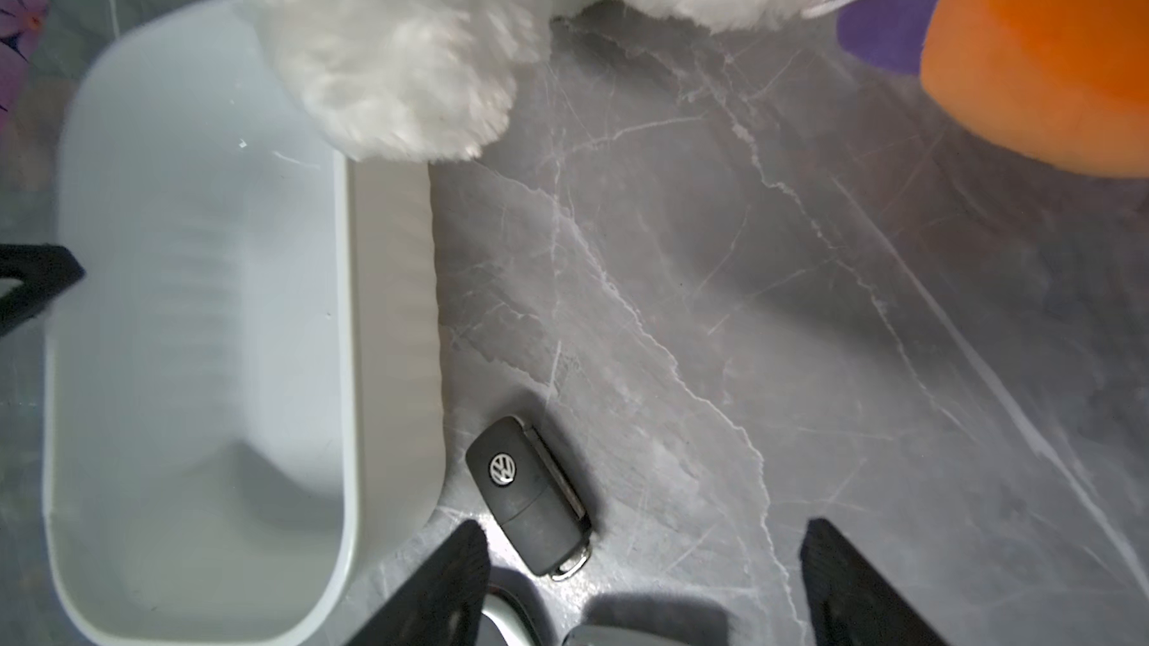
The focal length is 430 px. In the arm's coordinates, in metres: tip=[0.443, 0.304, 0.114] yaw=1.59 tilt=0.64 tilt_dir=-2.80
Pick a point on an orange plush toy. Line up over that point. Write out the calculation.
Orange plush toy: at (1066, 25)
Where the gripper would land: (679, 457)
Gap right in the picture ≈ 0.107 m
Gap up in the picture ≈ 0.117 m
Picture right, in the arm's axes = (cos(yaw), sin(yaw)) = (cos(1.59), sin(1.59)) = (-0.019, 1.000)
Picture up, in the arm's axes = (-sin(yaw), cos(yaw)) = (-1.000, -0.019)
Move = gap right · picture right + gap up · picture up = 0.107 · (-0.019, 1.000) + 0.117 · (-1.000, -0.019) = (-0.119, 0.105) m
New position = tip + move = (0.443, 0.304) + (-0.119, 0.105) = (0.324, 0.409) m
Length of the move = √((-0.119)² + 0.105²) = 0.159 m
Already lined up (within 0.02 m)? 0.159 ≥ 0.02, so no
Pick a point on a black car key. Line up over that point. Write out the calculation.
Black car key: at (528, 494)
Where the gripper would land: (679, 457)
Gap right in the picture ≈ -0.063 m
Gap up in the picture ≈ -0.014 m
Picture right, in the arm's axes = (cos(yaw), sin(yaw)) = (cos(1.59), sin(1.59)) = (-0.019, 1.000)
Picture up, in the arm's axes = (-sin(yaw), cos(yaw)) = (-1.000, -0.019)
Move = gap right · picture right + gap up · picture up = -0.063 · (-0.019, 1.000) + (-0.014) · (-1.000, -0.019) = (0.015, -0.063) m
New position = tip + move = (0.443, 0.304) + (0.015, -0.063) = (0.458, 0.241) m
Length of the move = √(0.015² + (-0.063)²) = 0.065 m
Already lined up (within 0.02 m)? 0.065 ≥ 0.02, so no
